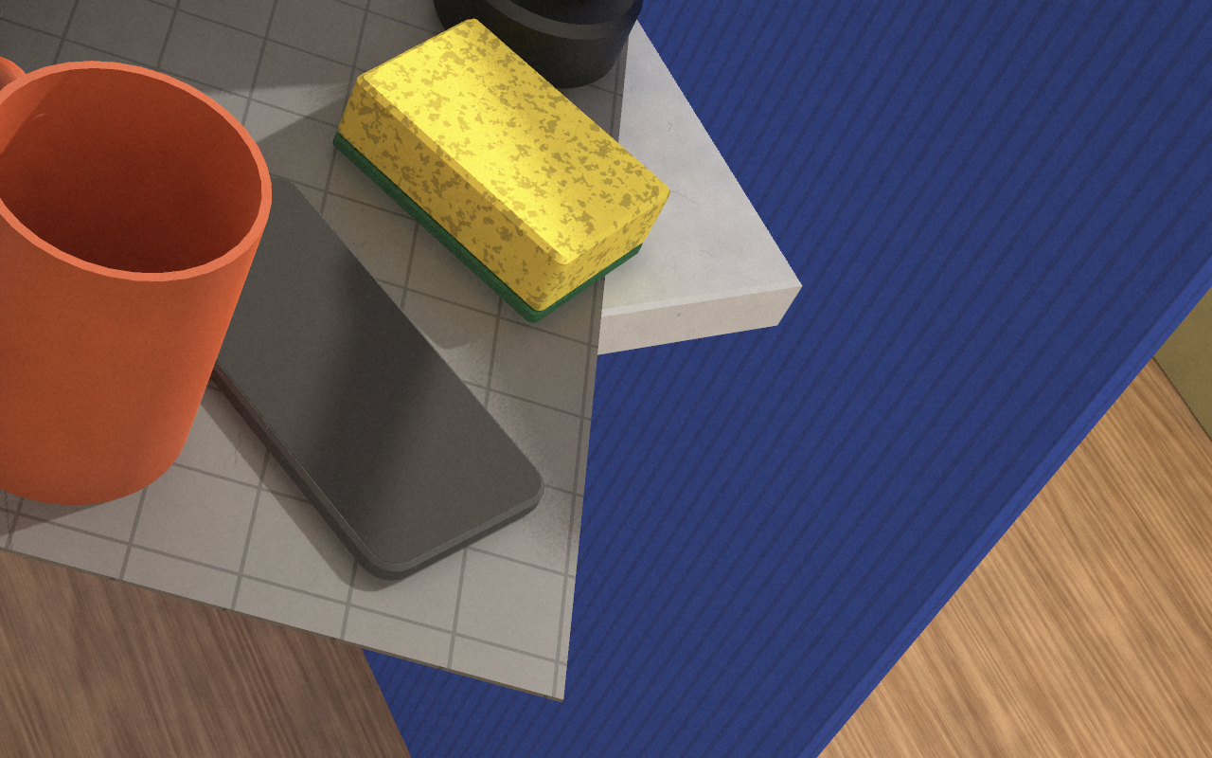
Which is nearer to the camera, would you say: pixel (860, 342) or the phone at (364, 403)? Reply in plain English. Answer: The phone at (364, 403), it seems.
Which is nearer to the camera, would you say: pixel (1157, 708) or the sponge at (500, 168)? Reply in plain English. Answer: The sponge at (500, 168), it seems.
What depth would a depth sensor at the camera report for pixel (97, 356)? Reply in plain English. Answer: Pixel (97, 356) sits about 64.2 centimeters away.
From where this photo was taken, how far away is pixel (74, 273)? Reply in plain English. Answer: It's about 61.7 centimeters away.
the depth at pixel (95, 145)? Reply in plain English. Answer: The camera is 69.0 centimeters from pixel (95, 145).
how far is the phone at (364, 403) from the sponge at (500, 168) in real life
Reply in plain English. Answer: About 10.8 centimeters, straight-line.
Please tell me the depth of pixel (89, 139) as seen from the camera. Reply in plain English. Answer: Somewhere near 68.7 centimeters.
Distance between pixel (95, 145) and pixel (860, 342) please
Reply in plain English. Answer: Approximately 61.4 centimeters.
